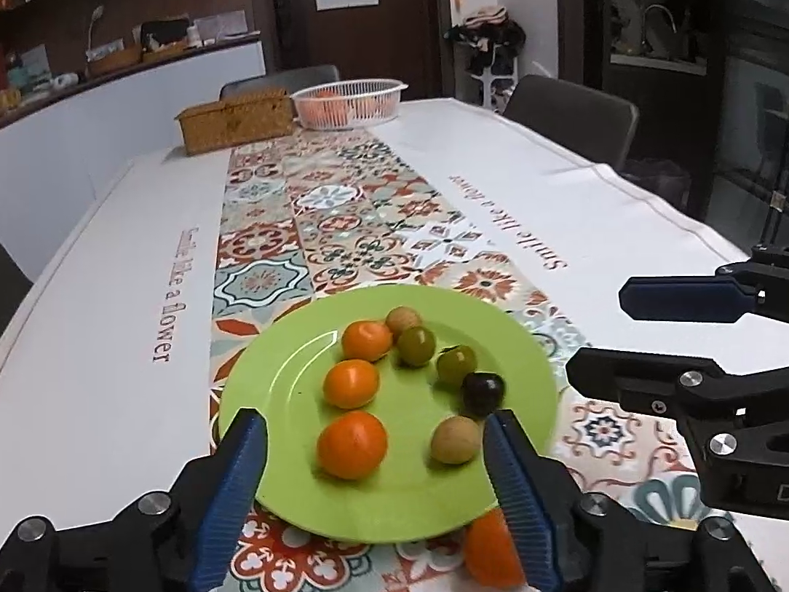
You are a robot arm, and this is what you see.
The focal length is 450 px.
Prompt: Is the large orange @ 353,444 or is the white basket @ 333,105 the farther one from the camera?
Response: white basket

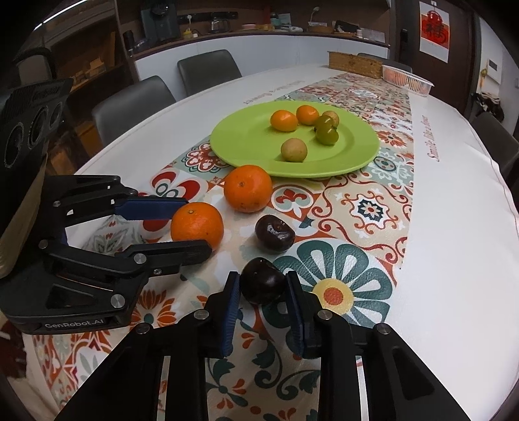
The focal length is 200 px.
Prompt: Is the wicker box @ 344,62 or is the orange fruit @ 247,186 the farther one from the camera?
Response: wicker box

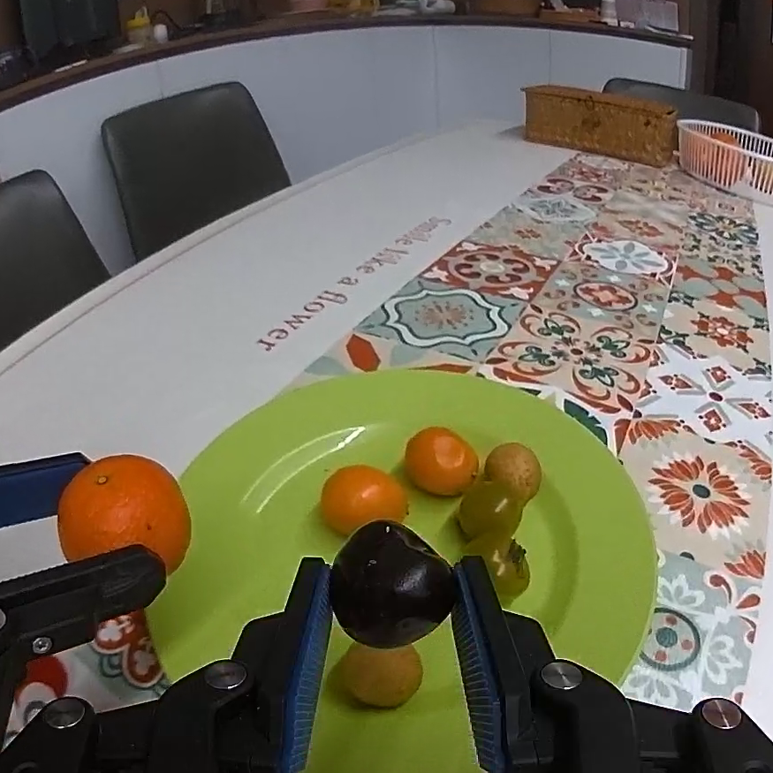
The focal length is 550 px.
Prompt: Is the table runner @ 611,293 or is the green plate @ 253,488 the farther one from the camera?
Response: table runner

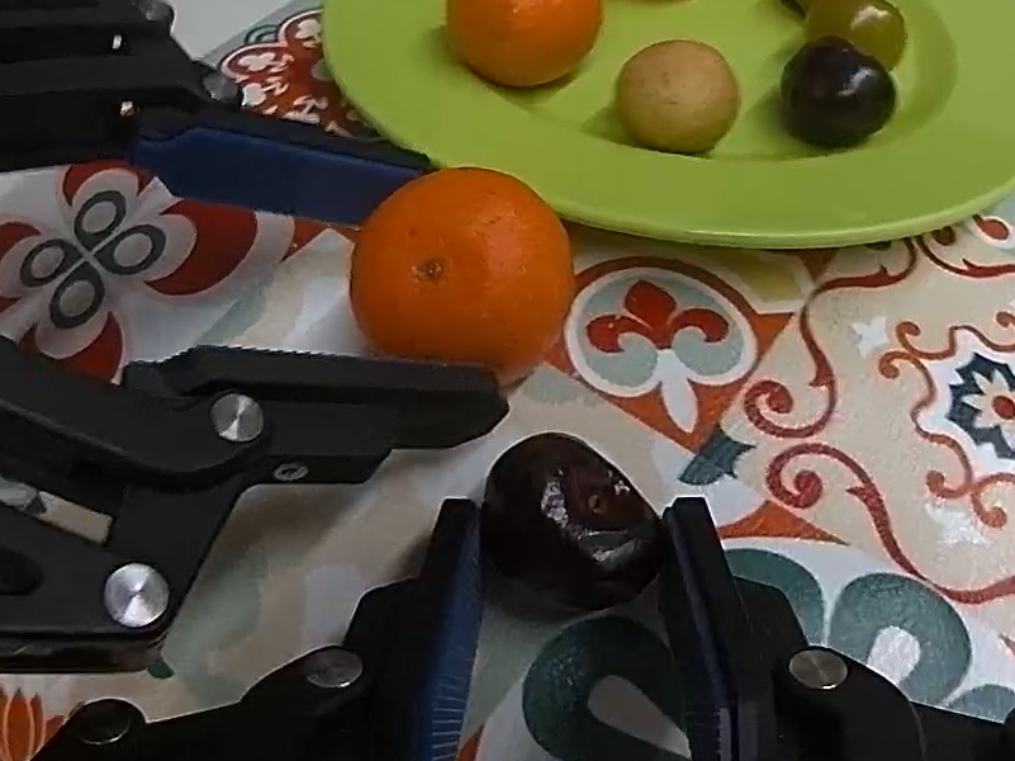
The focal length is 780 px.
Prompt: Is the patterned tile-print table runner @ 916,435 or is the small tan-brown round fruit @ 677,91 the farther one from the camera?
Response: small tan-brown round fruit

